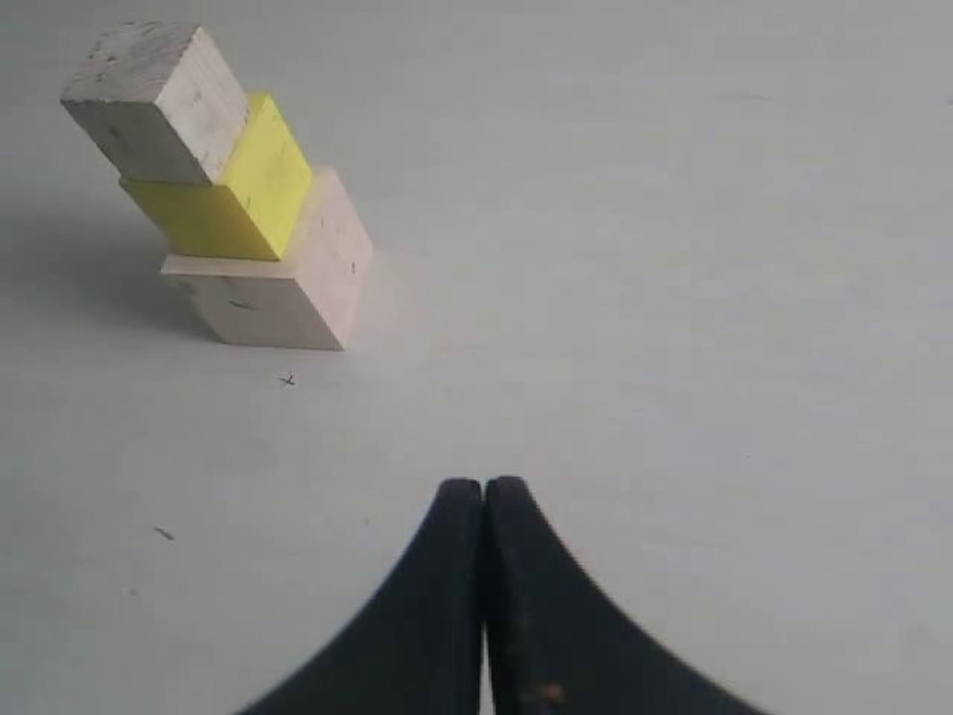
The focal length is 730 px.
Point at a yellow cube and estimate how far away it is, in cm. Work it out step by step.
Position in the image: (243, 216)
Edge pixels: (169, 239), (301, 153)
Apparent size = sqrt((301 - 169)^2 + (239 - 153)^2) = 158 px
True size: about 8.2 cm
Depth = focal length * true size / apparent size = 730 * 8.2 / 158 = 37.9 cm
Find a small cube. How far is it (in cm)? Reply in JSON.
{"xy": [295, 301], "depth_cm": 40.3}
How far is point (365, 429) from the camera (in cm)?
41.9
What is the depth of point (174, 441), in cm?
44.1
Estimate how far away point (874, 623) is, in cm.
32.0
